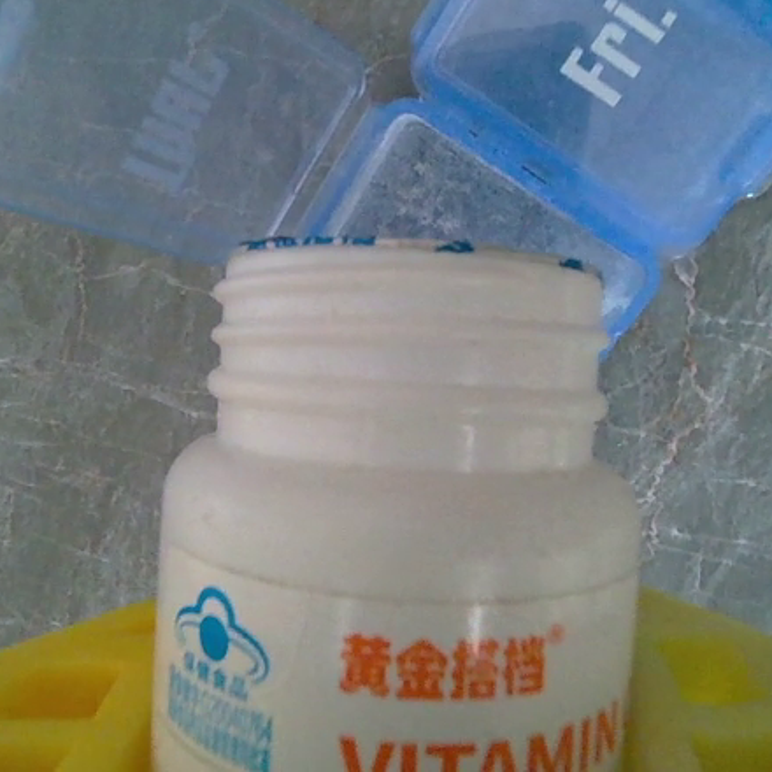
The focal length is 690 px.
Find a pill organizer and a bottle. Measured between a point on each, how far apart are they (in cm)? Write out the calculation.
Pill organizer: at (618, 79), depth ≈ 7.3 cm
Bottle: at (400, 543), depth ≈ 5.2 cm
Difference in the image plane ≈ 5.0 cm
Depth difference = 7.3 − 5.2 = 2.1 cm
Distance = √(difference in the image plane² + depth difference²) = √(5.0² + 2.1²) = 5.4 cm
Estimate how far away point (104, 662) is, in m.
0.07
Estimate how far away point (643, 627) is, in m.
0.07
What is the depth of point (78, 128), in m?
0.06
